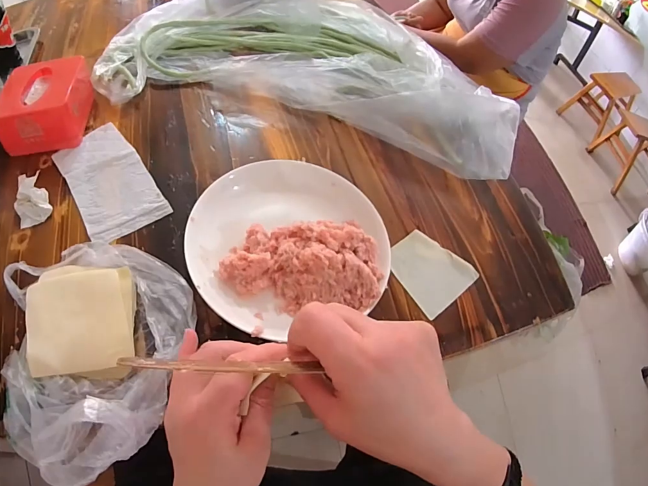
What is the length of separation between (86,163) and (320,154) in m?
0.288

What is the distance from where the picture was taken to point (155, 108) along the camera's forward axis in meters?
0.480

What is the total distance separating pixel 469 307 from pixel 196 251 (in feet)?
0.983

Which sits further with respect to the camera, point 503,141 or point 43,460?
point 503,141

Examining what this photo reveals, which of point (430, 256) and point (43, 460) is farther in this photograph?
point (430, 256)

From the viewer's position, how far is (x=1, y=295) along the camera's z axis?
0.305m

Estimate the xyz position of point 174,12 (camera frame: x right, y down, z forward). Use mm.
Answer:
(-222, -387, 536)

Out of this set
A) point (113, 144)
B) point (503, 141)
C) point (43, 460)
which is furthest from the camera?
point (503, 141)

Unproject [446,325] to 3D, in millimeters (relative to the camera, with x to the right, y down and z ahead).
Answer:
(134, 85, 403)

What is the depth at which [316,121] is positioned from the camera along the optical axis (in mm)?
520

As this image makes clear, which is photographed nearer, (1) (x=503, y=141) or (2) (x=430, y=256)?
(2) (x=430, y=256)

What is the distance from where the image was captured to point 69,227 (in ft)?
1.191

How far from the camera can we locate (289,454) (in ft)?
1.694

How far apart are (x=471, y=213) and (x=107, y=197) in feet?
1.466

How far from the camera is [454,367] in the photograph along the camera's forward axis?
50.11 inches

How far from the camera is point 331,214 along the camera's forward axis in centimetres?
42.8

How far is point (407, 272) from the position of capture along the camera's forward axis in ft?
1.374

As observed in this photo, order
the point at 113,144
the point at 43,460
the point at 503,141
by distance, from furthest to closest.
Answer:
the point at 503,141
the point at 113,144
the point at 43,460

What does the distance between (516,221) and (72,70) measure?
0.624 metres

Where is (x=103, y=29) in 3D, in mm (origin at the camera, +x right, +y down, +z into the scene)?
(-376, -406, 560)

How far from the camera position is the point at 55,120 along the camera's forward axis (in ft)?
1.210

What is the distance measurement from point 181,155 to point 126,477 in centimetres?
46.8

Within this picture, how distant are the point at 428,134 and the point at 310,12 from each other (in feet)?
0.905
